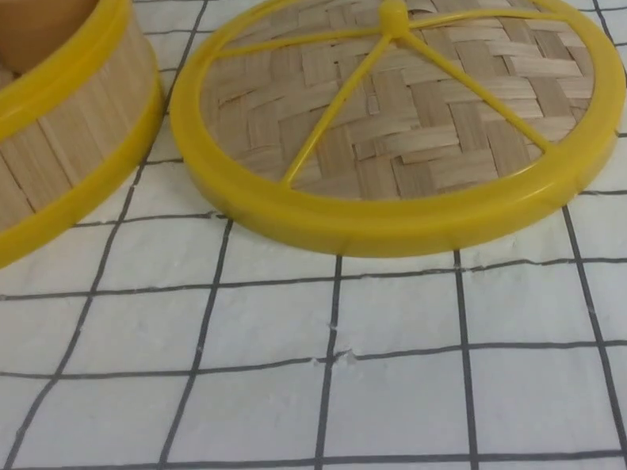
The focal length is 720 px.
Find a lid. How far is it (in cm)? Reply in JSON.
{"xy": [399, 115], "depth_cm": 31.6}
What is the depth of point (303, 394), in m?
0.248
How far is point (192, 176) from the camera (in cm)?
32.5
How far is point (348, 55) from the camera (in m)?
0.347
